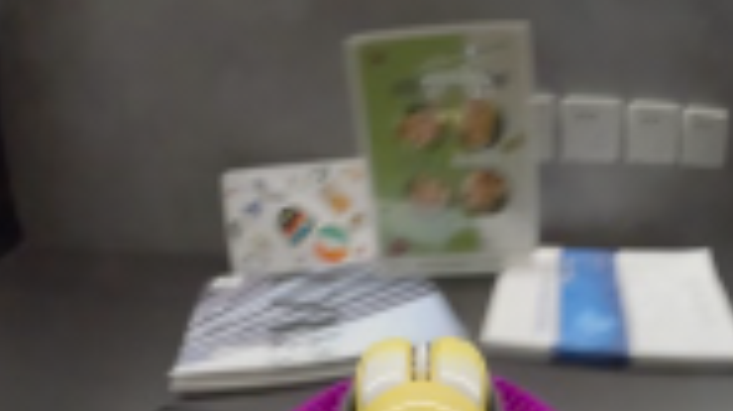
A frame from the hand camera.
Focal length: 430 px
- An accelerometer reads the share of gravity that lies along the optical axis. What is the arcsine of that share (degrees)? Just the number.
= 19
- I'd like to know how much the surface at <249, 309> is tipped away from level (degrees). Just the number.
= 0
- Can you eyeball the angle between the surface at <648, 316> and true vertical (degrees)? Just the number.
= 88
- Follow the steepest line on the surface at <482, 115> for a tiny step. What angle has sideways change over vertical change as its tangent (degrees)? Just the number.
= 0
